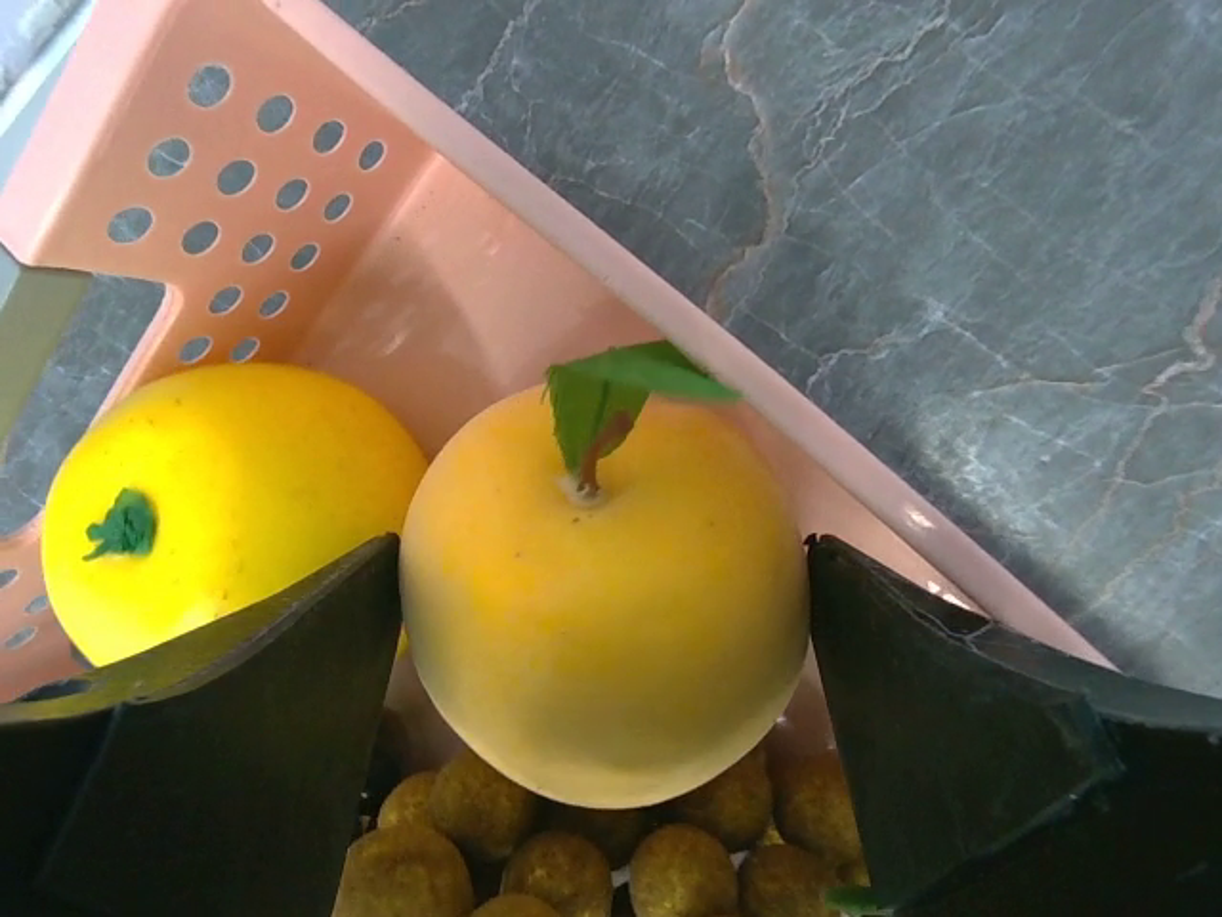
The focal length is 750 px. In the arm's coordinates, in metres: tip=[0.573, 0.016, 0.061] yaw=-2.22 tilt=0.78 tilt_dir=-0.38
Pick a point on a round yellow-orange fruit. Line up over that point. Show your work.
Round yellow-orange fruit: pixel (608, 644)
Where the gripper would land: (601, 545)
Offset right in the image ≈ 0.011 m
Offset up in the image ≈ -0.005 m
Image right, in the arm's axes = (cos(yaw), sin(yaw)) = (cos(-2.22), sin(-2.22)) = (-0.605, -0.797)
Image up, in the arm's axes = (-sin(yaw), cos(yaw)) = (0.797, -0.605)
Move = offset right · image right + offset up · image up = 0.011 · (-0.605, -0.797) + (-0.005) · (0.797, -0.605) = (-0.011, -0.006) m
Goal = tip + move = (0.573, 0.016) + (-0.011, -0.006) = (0.562, 0.010) m
Distance to move = √((-0.011)² + (-0.006)²) = 0.013 m
Lined up already (within 0.02 m)? 0.013 < 0.02, so yes
